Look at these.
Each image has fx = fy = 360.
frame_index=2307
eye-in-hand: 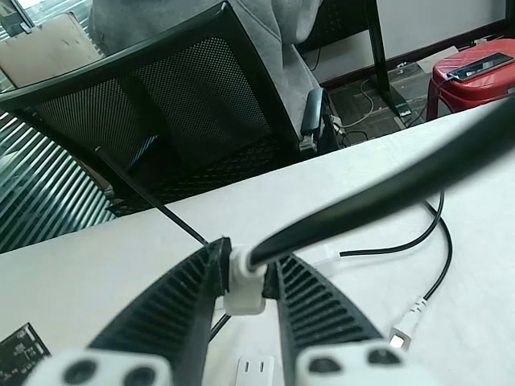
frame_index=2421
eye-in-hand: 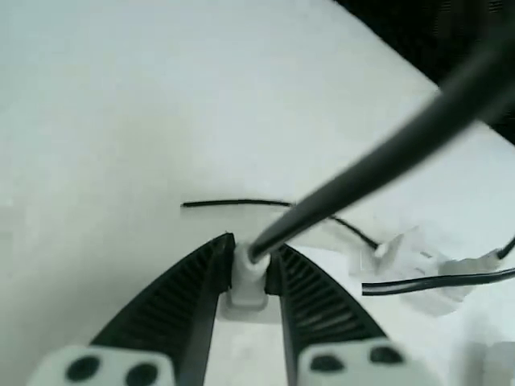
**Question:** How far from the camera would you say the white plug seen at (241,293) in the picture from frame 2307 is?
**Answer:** 125 mm.

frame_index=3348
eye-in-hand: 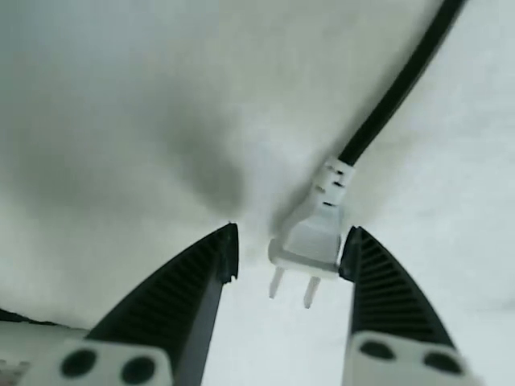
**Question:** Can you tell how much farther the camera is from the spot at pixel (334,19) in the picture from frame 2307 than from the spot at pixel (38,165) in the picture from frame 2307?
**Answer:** 233 mm.

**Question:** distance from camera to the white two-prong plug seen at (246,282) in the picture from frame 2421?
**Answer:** 125 mm.

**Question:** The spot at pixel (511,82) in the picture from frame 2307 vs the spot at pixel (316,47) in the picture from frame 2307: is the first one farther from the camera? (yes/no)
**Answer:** No.

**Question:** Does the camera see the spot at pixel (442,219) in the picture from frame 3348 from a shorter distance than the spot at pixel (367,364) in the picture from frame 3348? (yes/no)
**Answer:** No.

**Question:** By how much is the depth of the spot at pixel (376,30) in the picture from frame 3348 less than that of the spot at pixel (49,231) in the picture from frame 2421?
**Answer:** 109 mm.

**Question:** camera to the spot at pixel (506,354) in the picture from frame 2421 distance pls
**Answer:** 207 mm.

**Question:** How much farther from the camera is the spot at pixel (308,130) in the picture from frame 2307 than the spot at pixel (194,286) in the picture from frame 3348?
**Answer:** 588 mm.

